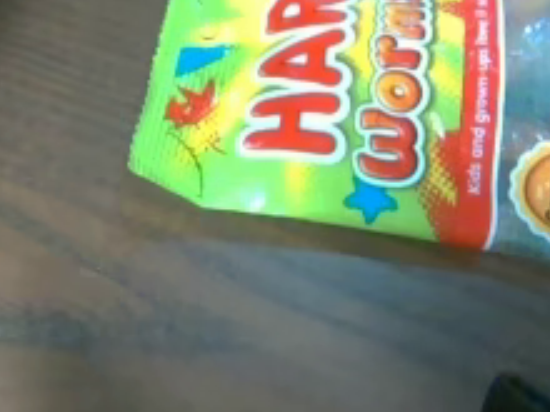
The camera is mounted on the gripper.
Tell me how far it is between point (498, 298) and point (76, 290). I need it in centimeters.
~10.4 cm
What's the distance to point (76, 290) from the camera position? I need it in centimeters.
~20.2 cm
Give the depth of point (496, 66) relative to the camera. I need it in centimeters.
~22.7 cm
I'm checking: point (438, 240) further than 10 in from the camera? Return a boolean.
False
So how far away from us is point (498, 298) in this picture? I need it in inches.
~8.7 in
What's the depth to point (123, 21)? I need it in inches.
~9.6 in
